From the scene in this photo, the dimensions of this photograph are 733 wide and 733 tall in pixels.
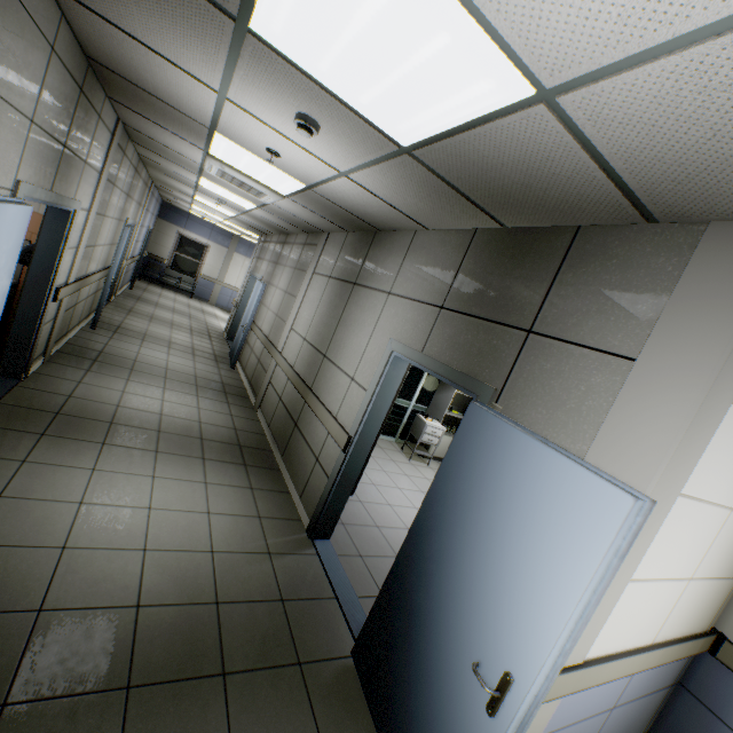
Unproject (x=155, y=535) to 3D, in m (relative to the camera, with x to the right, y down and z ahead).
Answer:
(-1.71, 1.37, 2.96)

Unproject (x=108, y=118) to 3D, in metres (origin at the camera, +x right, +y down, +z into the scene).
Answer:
(-2.91, -2.79, 4.12)

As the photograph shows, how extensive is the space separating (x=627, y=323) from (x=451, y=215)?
5.26ft

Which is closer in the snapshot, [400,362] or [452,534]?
[452,534]

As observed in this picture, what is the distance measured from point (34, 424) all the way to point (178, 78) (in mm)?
3443

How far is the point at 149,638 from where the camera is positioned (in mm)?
2211

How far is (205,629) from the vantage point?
7.89 feet

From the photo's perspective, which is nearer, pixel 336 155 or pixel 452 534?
pixel 452 534

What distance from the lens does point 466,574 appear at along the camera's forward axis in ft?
6.59

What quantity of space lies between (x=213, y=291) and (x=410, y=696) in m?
17.0

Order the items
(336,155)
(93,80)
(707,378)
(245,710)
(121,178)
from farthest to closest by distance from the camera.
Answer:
(121,178) > (93,80) > (336,155) > (245,710) > (707,378)

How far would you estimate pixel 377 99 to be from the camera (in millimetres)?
1823

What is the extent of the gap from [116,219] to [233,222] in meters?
4.99

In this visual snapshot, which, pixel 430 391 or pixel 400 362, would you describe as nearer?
pixel 400 362

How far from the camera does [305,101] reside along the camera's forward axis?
2.15 m

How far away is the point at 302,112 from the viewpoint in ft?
7.54

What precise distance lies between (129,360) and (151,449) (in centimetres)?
297

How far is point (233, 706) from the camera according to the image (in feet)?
6.75

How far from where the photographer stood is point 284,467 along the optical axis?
4.75m

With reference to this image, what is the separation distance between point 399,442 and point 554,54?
7.55 meters

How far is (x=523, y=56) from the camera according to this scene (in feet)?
4.05

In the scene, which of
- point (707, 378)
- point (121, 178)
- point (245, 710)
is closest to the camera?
point (707, 378)

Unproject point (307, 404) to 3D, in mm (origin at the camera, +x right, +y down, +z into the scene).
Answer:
(-769, 500, 4777)
